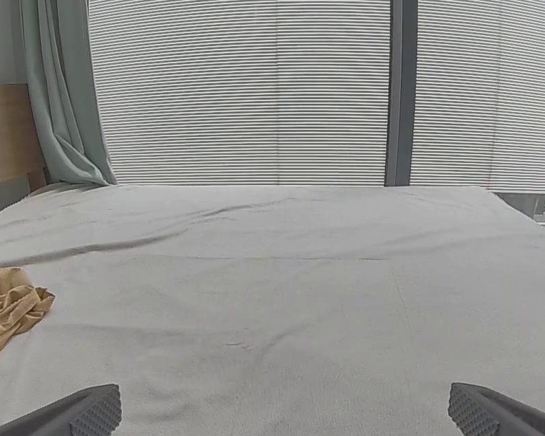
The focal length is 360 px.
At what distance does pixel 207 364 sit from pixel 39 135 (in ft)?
4.543

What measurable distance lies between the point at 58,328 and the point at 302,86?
1271mm

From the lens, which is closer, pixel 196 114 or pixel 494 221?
pixel 494 221

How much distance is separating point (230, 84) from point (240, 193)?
1.591 ft

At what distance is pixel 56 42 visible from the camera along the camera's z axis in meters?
1.268

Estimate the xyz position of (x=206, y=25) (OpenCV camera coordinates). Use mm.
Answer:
(-283, -807, 1373)

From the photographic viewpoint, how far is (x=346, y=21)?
4.476ft

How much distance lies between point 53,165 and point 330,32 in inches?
52.26

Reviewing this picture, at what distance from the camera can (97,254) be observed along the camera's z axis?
83.0 centimetres

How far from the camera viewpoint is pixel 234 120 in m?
1.494

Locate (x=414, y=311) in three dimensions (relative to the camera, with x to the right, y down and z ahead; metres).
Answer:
(0.247, 0.165, 0.586)

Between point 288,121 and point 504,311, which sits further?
point 288,121

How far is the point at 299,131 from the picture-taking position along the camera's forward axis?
150.7cm

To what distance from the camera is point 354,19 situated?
1361 mm

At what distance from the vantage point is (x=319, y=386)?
43.8cm

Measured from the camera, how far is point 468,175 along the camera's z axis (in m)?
1.428

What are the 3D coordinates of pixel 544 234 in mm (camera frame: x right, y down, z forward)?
(804, 52, 887)

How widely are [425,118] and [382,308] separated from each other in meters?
1.058

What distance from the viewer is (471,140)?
1381mm

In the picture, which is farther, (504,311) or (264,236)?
(264,236)

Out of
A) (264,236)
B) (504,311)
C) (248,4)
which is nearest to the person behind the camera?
(504,311)

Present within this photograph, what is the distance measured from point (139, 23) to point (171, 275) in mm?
1205

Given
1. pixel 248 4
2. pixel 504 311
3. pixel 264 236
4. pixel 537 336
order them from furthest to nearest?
pixel 248 4
pixel 264 236
pixel 504 311
pixel 537 336
